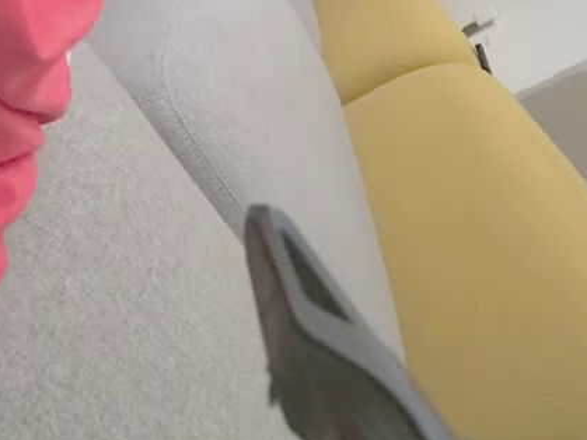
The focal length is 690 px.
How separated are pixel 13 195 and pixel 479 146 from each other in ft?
4.182

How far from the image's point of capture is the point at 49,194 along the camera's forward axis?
0.844 ft

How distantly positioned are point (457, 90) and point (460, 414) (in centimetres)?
84.7

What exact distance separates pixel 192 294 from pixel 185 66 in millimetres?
381

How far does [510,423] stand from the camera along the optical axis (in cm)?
91.6

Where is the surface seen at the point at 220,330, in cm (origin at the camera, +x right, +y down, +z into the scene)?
(-3.7, 5.5, 35.0)

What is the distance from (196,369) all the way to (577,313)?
2.616 feet

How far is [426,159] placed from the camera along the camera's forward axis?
142.7cm

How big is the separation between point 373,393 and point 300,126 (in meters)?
0.833

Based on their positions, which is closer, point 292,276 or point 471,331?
point 292,276

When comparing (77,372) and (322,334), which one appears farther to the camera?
(77,372)

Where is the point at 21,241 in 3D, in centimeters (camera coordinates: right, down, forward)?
(-9.4, 0.8, 22.9)

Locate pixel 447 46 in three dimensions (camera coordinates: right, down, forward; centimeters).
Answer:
(36.6, -42.7, 180.9)

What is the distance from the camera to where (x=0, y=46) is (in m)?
0.124

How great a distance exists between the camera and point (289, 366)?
3.53 inches

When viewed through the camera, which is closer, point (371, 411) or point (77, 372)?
point (371, 411)

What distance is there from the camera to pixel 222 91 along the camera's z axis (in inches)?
27.32

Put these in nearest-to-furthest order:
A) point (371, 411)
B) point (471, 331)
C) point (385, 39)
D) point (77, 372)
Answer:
1. point (371, 411)
2. point (77, 372)
3. point (471, 331)
4. point (385, 39)

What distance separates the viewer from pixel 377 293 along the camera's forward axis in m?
0.942

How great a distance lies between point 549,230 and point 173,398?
3.151ft

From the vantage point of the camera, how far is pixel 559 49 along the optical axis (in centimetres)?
208.9

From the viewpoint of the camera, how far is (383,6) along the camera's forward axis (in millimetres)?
2104

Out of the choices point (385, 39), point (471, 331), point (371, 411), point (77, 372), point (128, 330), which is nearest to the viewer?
point (371, 411)
